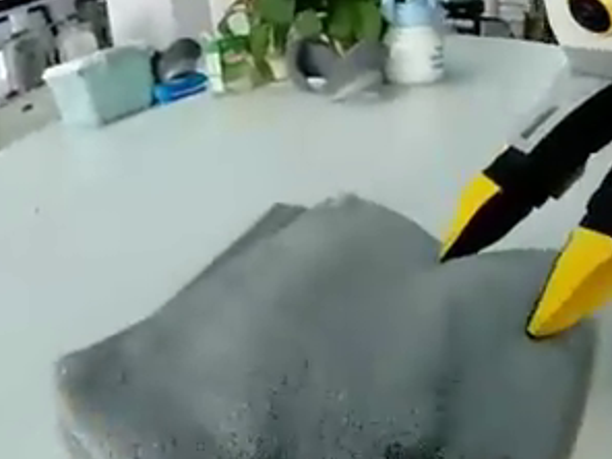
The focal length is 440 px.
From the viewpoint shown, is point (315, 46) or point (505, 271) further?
point (315, 46)

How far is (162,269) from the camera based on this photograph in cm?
27.3

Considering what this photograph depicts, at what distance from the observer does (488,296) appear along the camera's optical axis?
167mm

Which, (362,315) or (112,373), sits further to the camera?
(362,315)

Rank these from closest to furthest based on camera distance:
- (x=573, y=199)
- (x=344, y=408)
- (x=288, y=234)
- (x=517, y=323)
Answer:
(x=344, y=408) → (x=517, y=323) → (x=288, y=234) → (x=573, y=199)

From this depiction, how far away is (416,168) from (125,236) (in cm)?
24.4

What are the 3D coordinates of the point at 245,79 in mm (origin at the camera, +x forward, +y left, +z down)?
(739, 111, -264)

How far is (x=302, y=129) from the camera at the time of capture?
49.7 cm

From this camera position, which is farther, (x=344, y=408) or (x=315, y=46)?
(x=315, y=46)

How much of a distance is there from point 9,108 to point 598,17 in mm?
2767

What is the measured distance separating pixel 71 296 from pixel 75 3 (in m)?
6.907

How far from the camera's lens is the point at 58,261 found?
30.7 cm

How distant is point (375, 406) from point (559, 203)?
247 millimetres

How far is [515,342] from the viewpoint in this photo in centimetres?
14.6

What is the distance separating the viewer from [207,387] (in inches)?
5.22

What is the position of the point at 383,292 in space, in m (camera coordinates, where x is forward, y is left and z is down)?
(0.173, -0.031, 0.025)

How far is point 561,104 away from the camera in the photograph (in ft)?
0.621

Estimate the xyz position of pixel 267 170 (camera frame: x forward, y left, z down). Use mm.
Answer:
(398, 35, -54)

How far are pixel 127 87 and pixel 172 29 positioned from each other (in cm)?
258.0

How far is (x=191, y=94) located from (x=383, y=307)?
771mm

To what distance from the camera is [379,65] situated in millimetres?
588

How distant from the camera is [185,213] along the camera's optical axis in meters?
0.342

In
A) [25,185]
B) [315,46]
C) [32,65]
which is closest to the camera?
[25,185]
